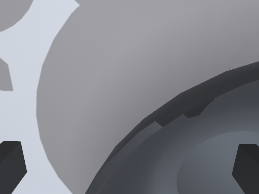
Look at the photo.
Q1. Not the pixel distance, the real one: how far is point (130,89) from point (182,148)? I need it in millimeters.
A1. 48

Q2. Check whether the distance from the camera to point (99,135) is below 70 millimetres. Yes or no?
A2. No

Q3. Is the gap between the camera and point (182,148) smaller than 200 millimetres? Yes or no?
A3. Yes

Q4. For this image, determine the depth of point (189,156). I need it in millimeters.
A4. 119

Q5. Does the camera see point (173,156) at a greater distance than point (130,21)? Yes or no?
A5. Yes

